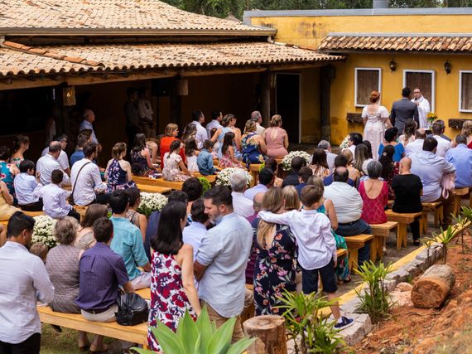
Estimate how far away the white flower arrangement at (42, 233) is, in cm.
848.4
